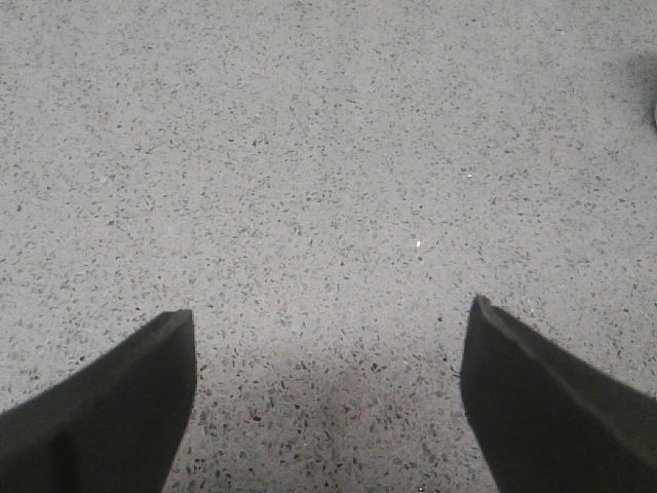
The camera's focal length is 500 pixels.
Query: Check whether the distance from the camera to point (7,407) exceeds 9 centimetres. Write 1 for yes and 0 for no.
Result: 1
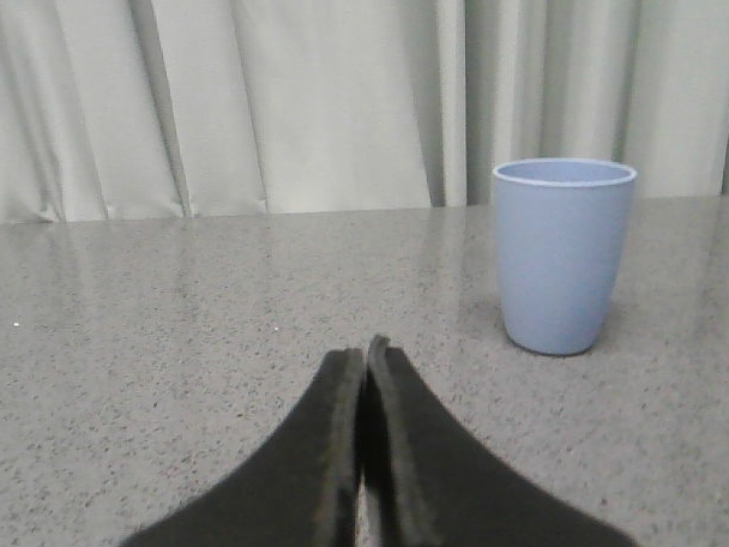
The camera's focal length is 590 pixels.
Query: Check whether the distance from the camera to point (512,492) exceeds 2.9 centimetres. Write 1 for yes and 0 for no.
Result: 1
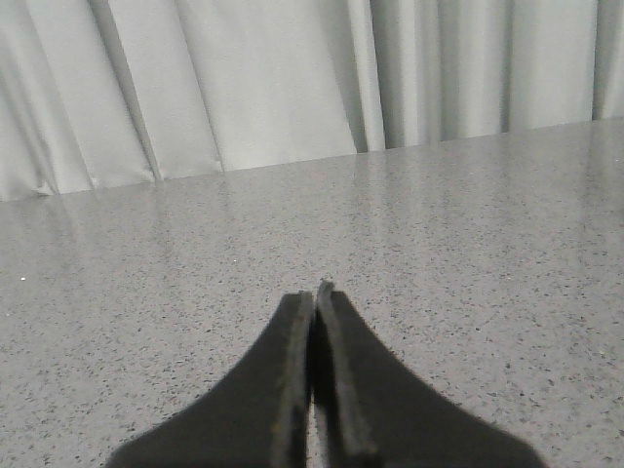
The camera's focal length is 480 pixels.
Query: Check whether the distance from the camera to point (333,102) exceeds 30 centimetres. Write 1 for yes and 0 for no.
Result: 1
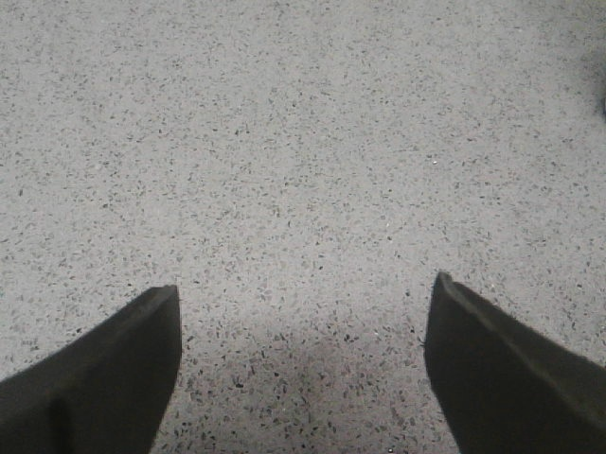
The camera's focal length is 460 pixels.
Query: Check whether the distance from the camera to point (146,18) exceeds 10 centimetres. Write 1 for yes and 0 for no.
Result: 1
